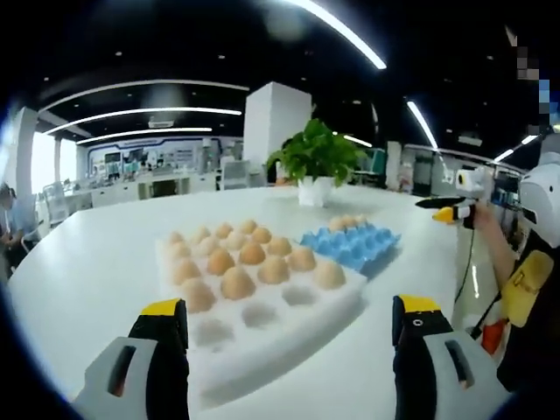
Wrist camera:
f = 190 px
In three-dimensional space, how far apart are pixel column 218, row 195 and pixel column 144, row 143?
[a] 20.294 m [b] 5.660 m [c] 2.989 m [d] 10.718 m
b
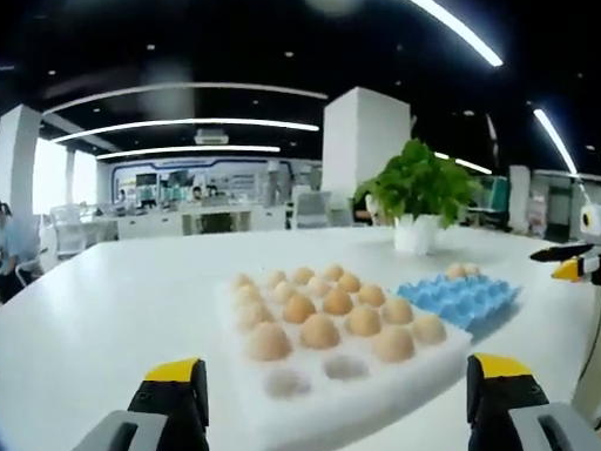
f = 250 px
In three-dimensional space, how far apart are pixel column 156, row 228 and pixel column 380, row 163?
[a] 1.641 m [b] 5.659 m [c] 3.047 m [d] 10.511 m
c
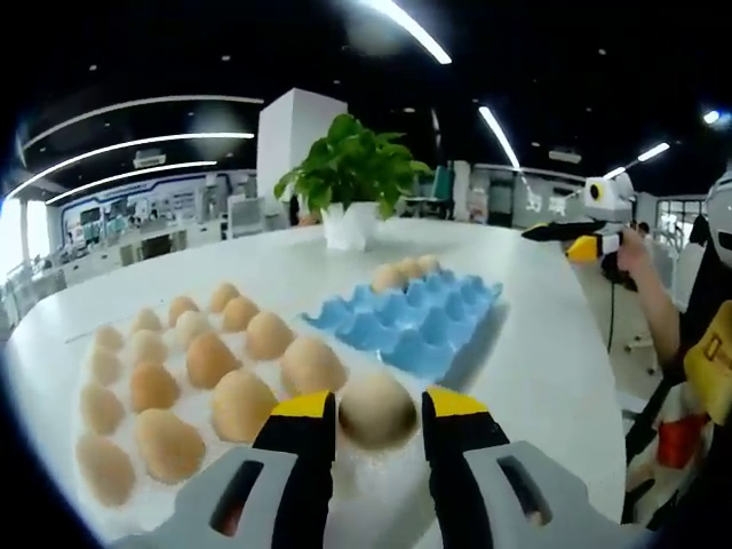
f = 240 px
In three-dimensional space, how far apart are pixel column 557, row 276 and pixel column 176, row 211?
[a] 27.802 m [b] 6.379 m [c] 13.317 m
b
